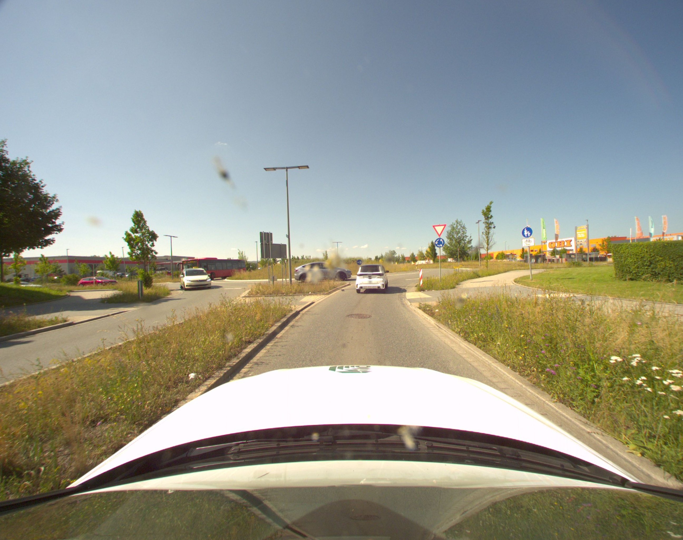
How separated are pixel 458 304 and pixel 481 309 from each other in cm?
121

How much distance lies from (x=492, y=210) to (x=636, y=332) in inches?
905

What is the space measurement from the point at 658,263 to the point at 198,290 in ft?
80.7

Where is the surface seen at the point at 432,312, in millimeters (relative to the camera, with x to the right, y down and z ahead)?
(2514, 1260, 7431)

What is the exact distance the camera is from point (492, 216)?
22.8 metres

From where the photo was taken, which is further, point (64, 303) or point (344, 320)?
point (64, 303)

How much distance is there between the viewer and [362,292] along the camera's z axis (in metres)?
13.4

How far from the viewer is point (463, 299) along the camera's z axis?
654 centimetres

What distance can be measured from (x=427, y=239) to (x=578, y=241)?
51.6 meters

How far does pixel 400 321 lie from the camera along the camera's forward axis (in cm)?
687

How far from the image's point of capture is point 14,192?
40.5 ft

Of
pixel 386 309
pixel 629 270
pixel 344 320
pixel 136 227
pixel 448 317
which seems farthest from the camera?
pixel 136 227

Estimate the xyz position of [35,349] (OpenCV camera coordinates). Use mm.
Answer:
(-6813, 1756, 5596)

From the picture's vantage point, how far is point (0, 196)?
39.0 feet

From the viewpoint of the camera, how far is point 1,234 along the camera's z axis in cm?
1232

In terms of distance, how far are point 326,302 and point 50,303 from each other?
15.1 metres

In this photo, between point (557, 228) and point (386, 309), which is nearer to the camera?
point (386, 309)

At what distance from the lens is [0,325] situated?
7.46m

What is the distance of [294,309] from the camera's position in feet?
27.1

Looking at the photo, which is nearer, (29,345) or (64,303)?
(29,345)

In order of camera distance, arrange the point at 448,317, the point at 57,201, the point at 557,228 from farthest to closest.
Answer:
the point at 557,228, the point at 57,201, the point at 448,317

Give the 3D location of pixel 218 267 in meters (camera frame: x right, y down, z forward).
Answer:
(-18.47, -0.10, 36.88)

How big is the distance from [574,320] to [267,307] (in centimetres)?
596
